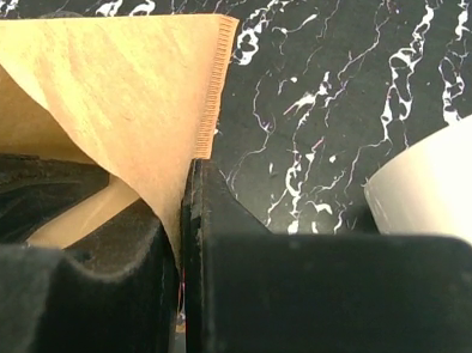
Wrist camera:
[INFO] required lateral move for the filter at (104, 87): left
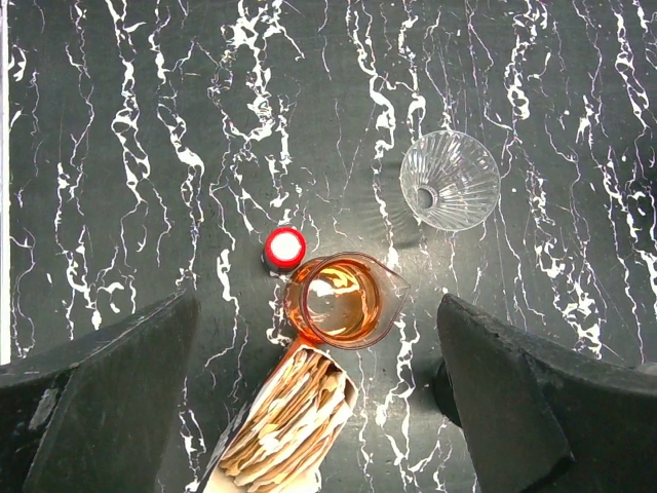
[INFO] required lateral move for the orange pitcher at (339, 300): right
